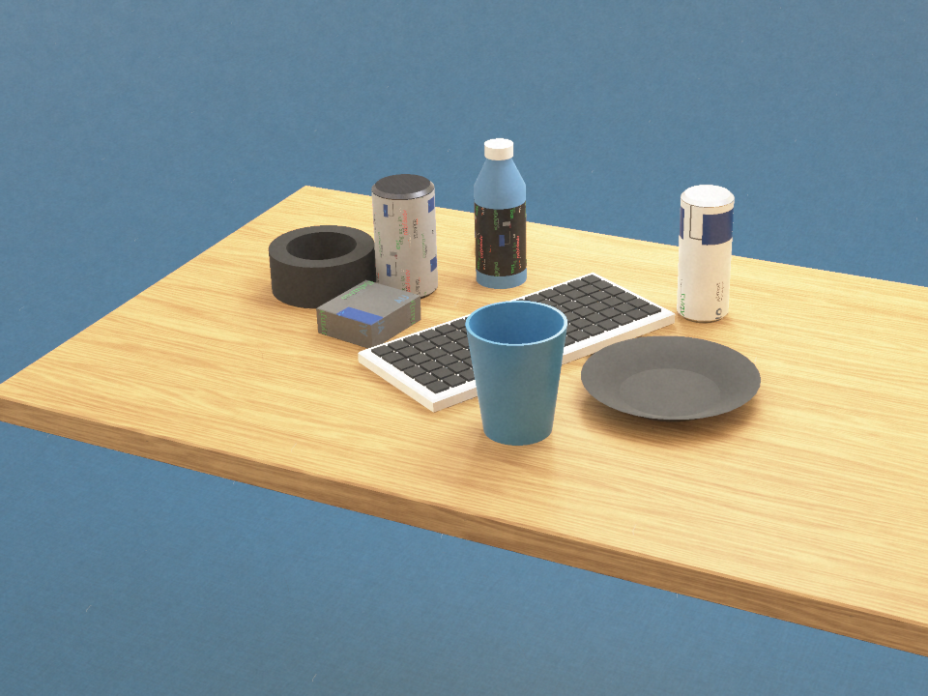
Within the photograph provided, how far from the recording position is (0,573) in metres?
2.38

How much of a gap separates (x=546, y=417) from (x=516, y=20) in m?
3.55

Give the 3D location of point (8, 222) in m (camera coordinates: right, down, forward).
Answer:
(-0.989, -0.272, 3.569)

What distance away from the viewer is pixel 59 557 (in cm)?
241.0

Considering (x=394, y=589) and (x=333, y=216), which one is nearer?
(x=333, y=216)

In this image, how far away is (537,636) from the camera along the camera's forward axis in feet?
7.25

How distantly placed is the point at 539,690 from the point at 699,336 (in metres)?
0.65

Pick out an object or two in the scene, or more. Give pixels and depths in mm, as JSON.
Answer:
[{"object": "cup", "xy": [516, 369], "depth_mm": 1429}, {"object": "bottle", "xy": [500, 219], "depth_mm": 1736}]

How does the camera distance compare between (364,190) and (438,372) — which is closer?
(438,372)

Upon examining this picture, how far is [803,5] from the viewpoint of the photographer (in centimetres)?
493.4

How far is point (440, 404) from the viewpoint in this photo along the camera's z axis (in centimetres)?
153.2

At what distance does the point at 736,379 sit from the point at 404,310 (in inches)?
13.76

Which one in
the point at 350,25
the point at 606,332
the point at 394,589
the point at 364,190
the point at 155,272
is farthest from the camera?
the point at 350,25

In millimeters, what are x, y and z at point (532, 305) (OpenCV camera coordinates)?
(62, -38, 1490)

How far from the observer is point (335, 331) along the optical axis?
167.1 cm

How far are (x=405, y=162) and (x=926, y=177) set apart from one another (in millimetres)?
1180

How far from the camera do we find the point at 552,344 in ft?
4.69

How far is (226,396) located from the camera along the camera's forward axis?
1572 millimetres
